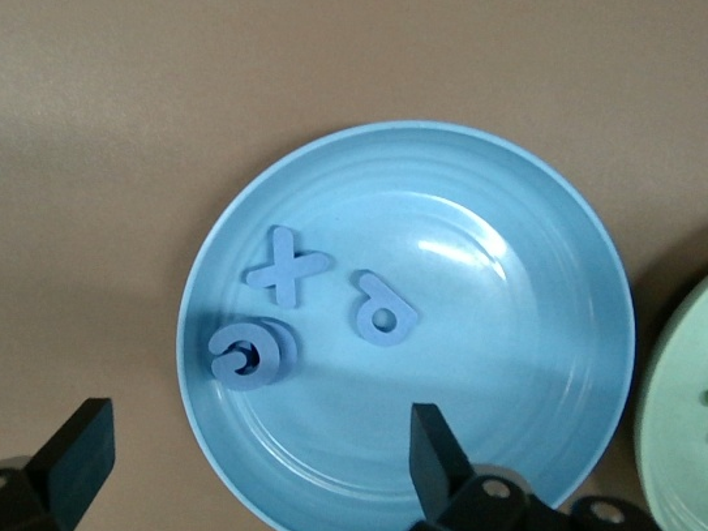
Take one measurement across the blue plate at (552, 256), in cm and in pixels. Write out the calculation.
Physical size ≈ 19.5 cm
Opposite edges: (179, 377), (626, 280)
Size in the image = √((626 - 179)² + (377 - 280)²) = 457 px
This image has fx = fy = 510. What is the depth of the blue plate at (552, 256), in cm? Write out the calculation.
Distance = focal length × physical size / size in the image = 510 × 19.5 / 457 = 21.8 cm
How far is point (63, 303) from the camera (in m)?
0.242
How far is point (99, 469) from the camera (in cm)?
14.1
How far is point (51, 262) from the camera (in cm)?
24.0
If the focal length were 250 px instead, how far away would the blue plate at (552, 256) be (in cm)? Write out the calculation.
Distance = focal length × physical size / size in the image = 250 × 19.5 / 457 = 10.7 cm
